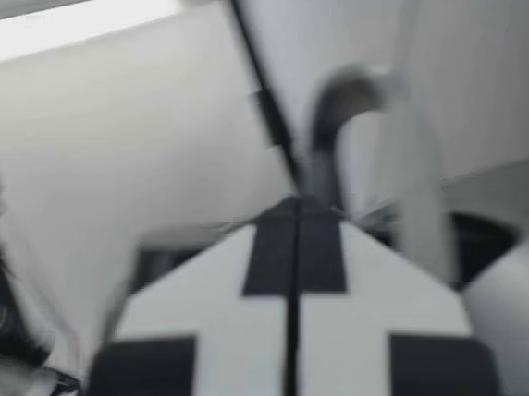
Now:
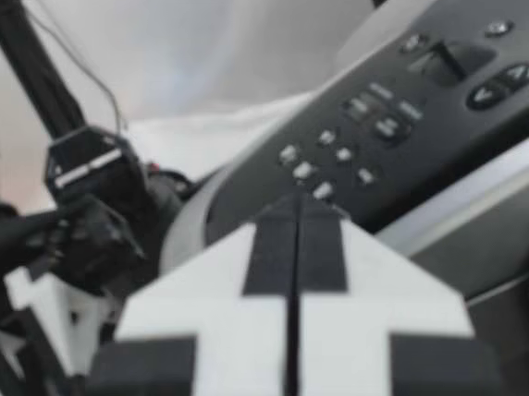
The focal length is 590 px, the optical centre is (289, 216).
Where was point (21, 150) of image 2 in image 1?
out of view
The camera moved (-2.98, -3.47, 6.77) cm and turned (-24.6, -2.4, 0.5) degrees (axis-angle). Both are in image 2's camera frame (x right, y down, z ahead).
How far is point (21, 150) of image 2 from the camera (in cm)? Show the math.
Same point in image 1: out of view, so can't triangulate
Depth ≈ 90.8 cm
